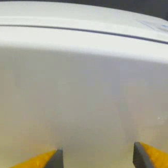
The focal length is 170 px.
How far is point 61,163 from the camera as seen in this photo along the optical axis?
0.135m

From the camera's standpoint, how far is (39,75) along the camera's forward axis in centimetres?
9.7

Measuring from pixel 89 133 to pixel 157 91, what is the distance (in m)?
0.068

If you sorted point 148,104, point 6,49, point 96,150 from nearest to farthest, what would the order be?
point 6,49
point 148,104
point 96,150

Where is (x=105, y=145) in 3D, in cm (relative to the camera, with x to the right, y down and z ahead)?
(1.9, 6.7, 14.6)

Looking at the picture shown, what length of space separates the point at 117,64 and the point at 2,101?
3.35 inches

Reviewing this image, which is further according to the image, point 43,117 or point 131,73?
point 43,117

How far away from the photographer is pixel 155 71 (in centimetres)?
9.9

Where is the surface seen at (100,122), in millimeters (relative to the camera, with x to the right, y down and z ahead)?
(12, 34, 124)

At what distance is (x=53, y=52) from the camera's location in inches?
3.49

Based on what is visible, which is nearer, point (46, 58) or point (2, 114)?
point (46, 58)

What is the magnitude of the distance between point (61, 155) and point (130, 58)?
0.114m

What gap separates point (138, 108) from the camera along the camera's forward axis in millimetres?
117

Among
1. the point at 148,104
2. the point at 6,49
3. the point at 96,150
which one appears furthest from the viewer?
the point at 96,150

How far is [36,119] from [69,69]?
55 mm

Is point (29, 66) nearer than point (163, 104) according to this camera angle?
Yes

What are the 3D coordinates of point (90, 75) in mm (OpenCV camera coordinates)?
(4, -6, 99)

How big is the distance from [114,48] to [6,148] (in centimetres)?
15.3

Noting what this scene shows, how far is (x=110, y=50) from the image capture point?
0.091 m

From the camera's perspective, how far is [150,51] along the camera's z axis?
95mm

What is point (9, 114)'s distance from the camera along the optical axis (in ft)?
0.384

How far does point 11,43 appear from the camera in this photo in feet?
0.280
